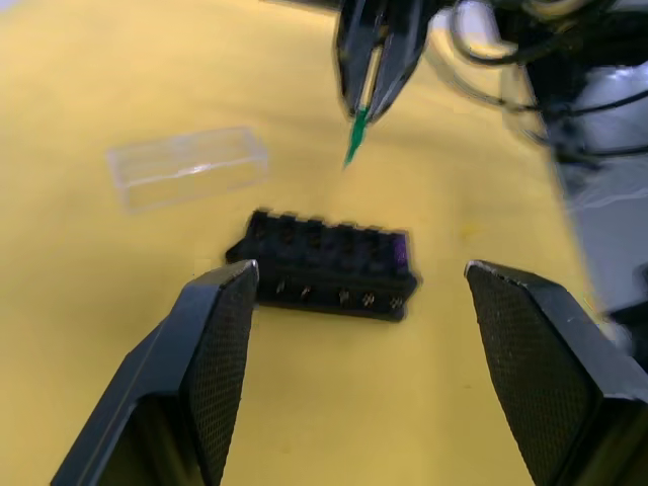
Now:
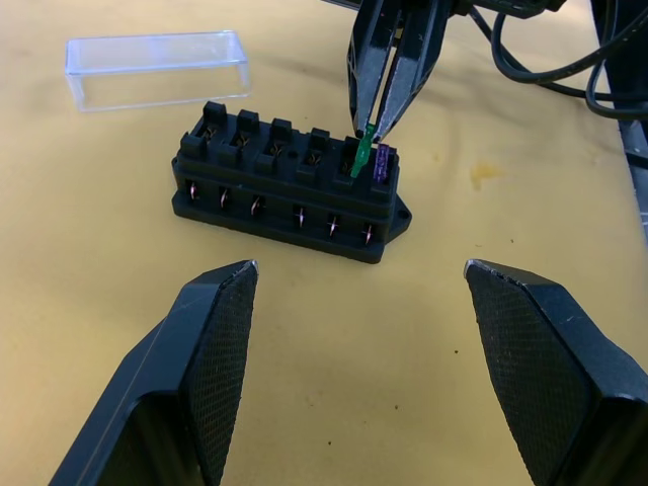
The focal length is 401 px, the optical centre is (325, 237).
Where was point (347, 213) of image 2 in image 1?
[378, 289]
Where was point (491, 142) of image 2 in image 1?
[466, 201]
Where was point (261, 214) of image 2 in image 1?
[309, 297]
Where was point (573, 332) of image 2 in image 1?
on the gripper
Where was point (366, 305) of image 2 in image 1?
[398, 358]
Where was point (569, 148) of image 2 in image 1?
[525, 198]
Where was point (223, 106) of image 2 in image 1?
[267, 213]
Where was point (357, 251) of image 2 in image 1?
[384, 314]
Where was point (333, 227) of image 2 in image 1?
[367, 302]
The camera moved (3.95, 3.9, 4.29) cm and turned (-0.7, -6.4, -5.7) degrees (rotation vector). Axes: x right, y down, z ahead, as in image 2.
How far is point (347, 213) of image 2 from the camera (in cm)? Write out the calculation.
Same point in image 1: (378, 289)
Lens distortion: small
With the camera's turn undone = (378, 289) rotated by (0.7, 6.4, 5.7) degrees = (419, 292)
Disparity in y = 292 − 213 = 79 px
Pixels from centre = 292 − 237 = 55 px
Depth = (focal length × move down − pixels from centre × move ahead) / disparity = (401 × 3.9 − 55 × 4.29) / 79 = (1563.9 − 235.95) / 79 = 1327.95 / 79 = 16.8 cm
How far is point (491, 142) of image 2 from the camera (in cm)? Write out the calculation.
Same point in image 1: (466, 201)
Lens distortion: small
With the camera's turn undone = (466, 201) rotated by (0.7, 6.4, 5.7) degrees = (522, 211)
Disparity in y = 211 − 142 = 69 px
Pixels from centre = 211 − 237 = -26 px
Depth = (focal length × move down − pixels from centre × move ahead) / disparity = (401 × 3.9 − (-26) × 4.29) / 69 = (1563.9 − (-111.54)) / 69 = 1675.44 / 69 = 24.3 cm
